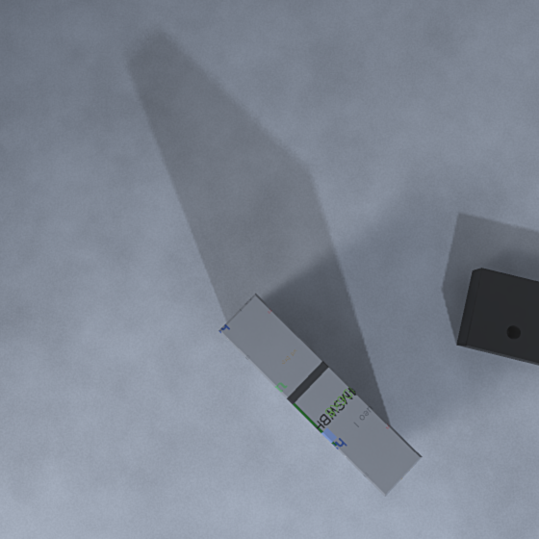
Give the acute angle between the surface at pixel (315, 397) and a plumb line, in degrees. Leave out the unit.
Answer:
90
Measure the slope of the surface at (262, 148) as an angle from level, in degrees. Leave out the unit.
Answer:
0
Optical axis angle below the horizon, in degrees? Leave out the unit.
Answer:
84
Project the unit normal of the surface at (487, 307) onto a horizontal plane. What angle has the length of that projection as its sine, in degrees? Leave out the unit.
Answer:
0
